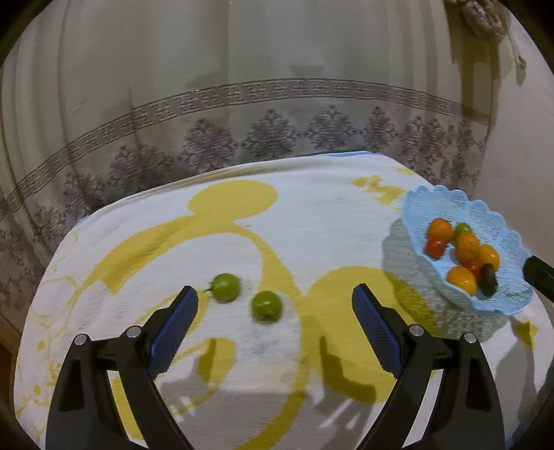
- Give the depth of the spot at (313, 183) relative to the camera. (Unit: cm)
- 36.1 cm
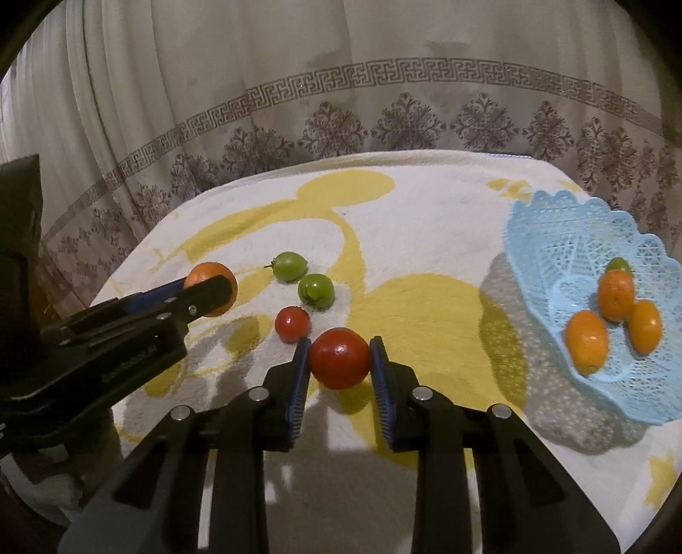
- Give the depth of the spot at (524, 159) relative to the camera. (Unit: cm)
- 32.4 cm
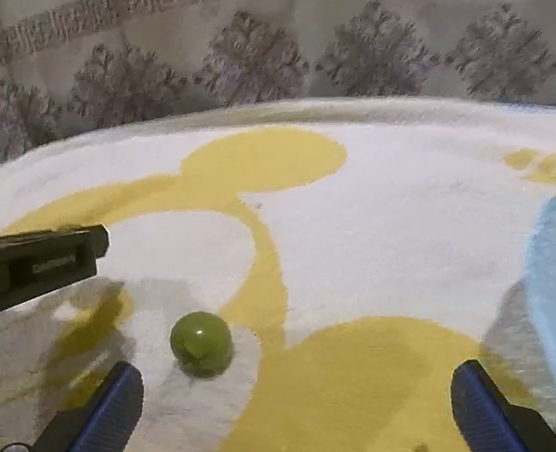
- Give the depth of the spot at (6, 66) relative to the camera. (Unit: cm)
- 49.7 cm
